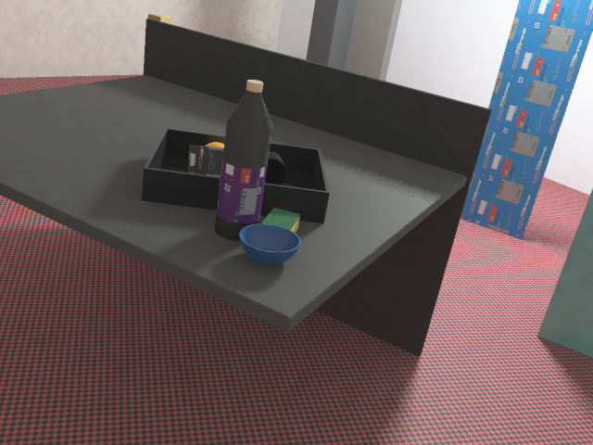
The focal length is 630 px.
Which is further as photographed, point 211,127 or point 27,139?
point 211,127

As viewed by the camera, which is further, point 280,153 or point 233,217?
point 280,153

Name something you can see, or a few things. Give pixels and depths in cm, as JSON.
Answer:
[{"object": "bowl", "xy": [269, 242], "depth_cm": 124.5}, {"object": "bottle", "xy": [244, 164], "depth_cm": 119.2}]

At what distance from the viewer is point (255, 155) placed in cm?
118.8

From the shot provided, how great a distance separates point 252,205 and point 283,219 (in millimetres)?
96

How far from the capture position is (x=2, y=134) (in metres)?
1.59

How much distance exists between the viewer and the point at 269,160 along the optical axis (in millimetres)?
1587

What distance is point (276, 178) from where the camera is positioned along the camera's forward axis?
156.4 cm

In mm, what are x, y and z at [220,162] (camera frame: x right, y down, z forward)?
(-173, -135, 1428)

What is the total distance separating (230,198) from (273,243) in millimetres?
122

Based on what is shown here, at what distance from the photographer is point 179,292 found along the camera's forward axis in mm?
2270

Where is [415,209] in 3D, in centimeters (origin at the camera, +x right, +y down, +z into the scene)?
(29.6, -3.3, 156.7)

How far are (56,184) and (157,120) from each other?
575 millimetres

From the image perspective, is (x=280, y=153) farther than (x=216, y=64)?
No

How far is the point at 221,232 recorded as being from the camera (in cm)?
126.1

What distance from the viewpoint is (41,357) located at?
1840 millimetres

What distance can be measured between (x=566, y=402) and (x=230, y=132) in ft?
4.95

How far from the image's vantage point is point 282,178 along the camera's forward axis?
1543 mm
